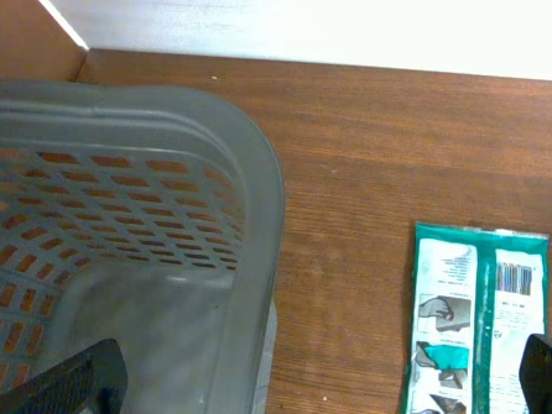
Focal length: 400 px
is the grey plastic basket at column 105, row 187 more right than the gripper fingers no
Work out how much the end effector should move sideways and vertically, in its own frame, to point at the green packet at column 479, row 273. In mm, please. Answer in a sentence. To line the gripper up with the green packet at column 479, row 273 in its own frame, it should move 161 mm to the right and 165 mm down.
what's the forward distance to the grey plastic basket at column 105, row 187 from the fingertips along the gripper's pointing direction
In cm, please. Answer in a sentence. In the gripper's forward direction, the gap from the tips to the grey plastic basket at column 105, row 187 measures 17.7 cm.
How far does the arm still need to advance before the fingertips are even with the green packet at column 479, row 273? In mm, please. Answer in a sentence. The remaining forward travel before the fingers are even with the green packet at column 479, row 273 is 283 mm.
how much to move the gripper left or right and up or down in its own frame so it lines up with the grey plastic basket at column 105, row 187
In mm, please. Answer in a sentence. Aligning the claw with the grey plastic basket at column 105, row 187 in the gripper's frame takes 146 mm to the left and 26 mm down.
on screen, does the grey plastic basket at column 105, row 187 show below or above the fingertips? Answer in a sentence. In the photo, the grey plastic basket at column 105, row 187 is above the fingertips.
